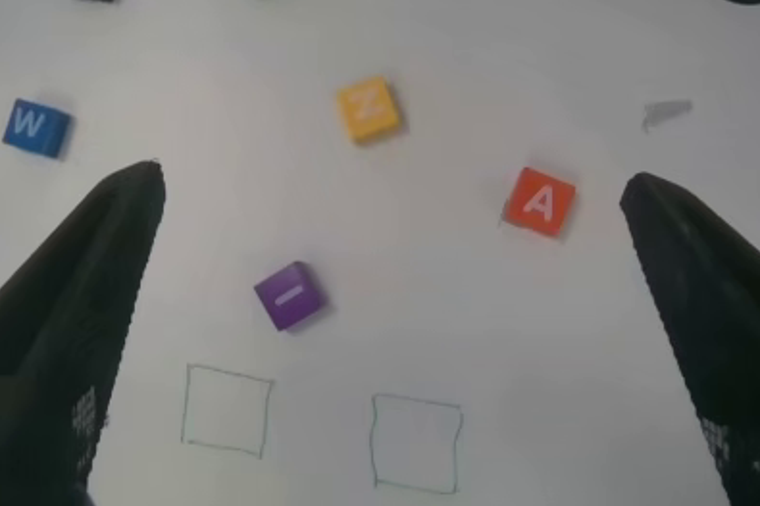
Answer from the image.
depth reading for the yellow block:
14.0 inches
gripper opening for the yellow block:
1.2 inches
